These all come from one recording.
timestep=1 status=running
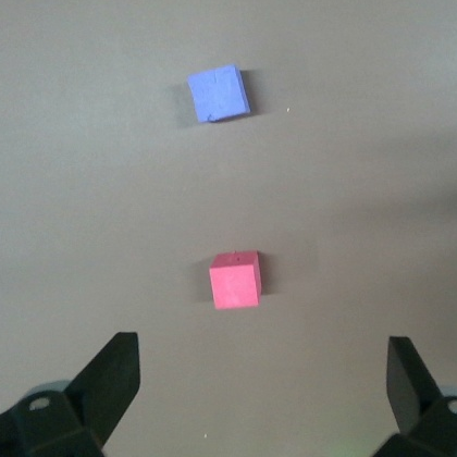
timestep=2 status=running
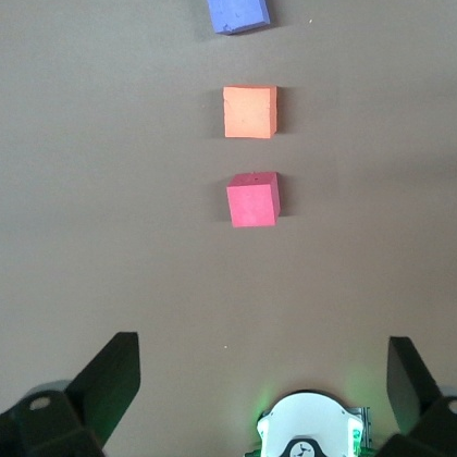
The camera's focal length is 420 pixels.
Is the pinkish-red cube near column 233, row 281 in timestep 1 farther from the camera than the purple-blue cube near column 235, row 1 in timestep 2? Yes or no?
yes
